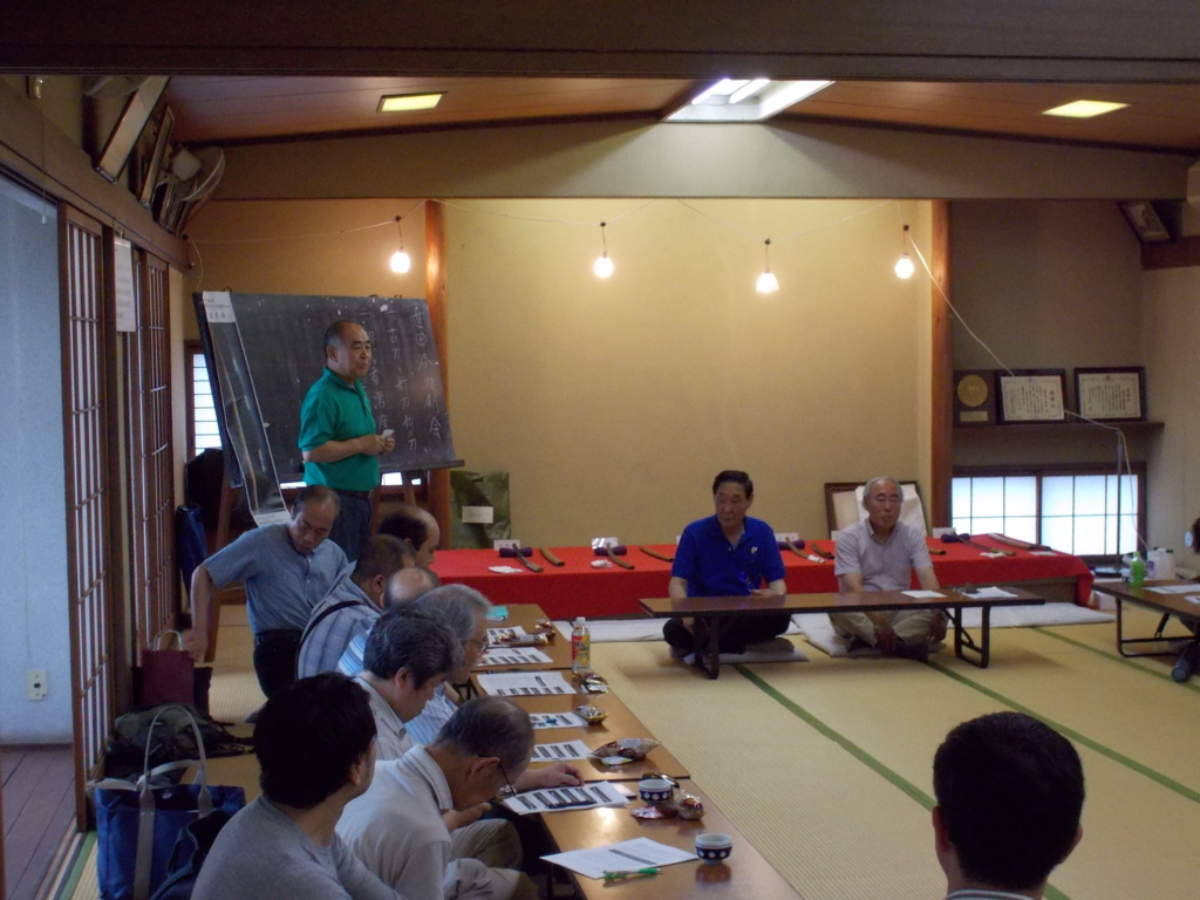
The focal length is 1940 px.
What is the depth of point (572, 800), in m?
5.026
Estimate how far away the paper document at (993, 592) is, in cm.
906.1
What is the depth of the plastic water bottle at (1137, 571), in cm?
914.7
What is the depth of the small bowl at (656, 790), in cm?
504.3
